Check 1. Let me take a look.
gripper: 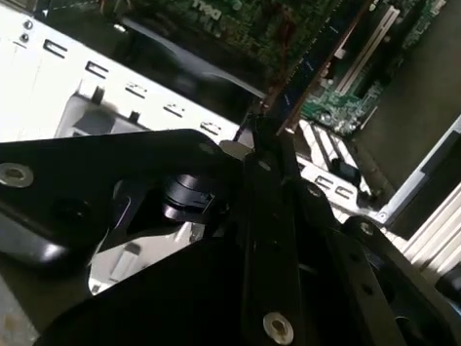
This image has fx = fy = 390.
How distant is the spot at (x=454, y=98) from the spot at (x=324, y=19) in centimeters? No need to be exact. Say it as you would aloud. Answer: fourteen centimetres
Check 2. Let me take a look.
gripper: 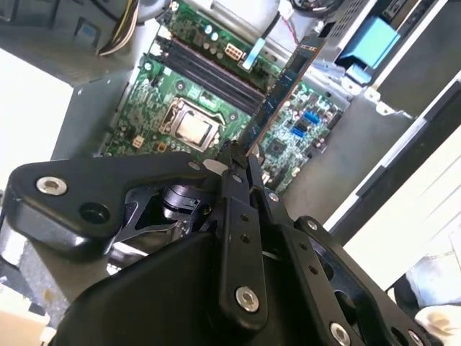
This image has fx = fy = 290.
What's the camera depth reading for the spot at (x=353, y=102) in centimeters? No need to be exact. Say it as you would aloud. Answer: thirty-six centimetres
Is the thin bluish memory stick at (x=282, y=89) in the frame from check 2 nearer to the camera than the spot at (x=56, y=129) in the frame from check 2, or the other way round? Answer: the thin bluish memory stick at (x=282, y=89) in the frame from check 2
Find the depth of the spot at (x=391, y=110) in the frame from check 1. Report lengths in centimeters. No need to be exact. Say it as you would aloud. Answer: thirty-two centimetres
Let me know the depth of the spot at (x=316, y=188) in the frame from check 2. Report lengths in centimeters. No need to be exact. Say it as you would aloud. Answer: thirty-four centimetres
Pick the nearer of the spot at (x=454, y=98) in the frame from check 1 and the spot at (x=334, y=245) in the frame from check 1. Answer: the spot at (x=334, y=245) in the frame from check 1
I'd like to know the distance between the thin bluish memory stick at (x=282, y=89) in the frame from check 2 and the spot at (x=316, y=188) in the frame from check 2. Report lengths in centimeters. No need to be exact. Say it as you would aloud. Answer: twenty-two centimetres
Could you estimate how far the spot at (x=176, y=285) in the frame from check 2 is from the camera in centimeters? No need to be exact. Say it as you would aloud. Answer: seven centimetres
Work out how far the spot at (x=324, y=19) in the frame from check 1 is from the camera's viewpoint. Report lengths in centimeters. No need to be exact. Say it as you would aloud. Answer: thirty-three centimetres
